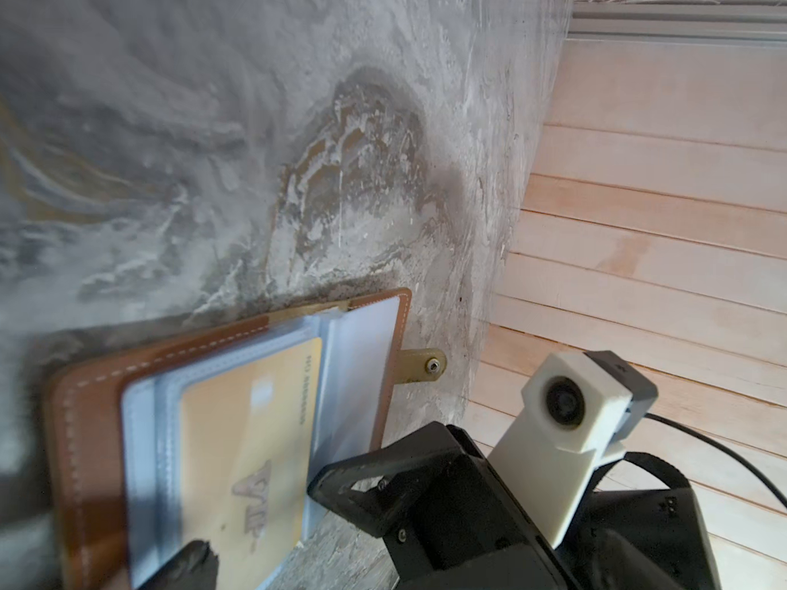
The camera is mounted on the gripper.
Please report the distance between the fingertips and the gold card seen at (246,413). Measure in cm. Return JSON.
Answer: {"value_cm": 5.5}
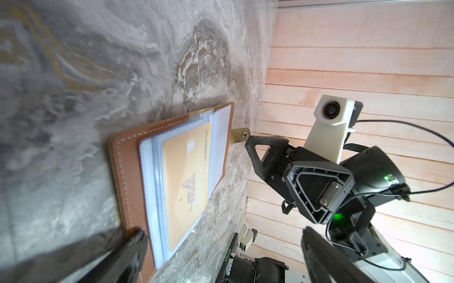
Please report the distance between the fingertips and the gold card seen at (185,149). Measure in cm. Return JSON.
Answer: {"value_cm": 5.7}
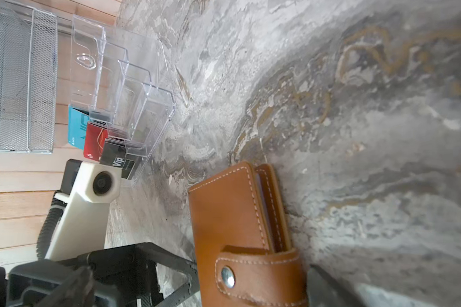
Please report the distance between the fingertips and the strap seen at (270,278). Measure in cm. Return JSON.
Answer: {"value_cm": 3.2}
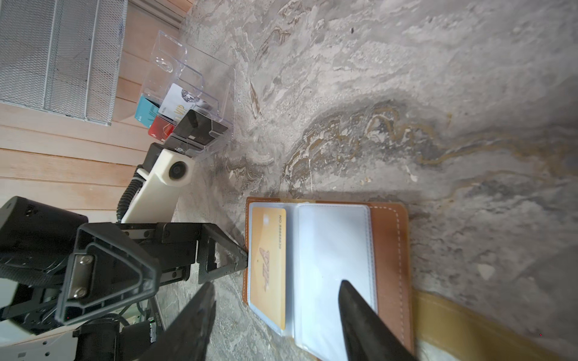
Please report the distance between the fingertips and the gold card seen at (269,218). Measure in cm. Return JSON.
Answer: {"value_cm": 8.6}
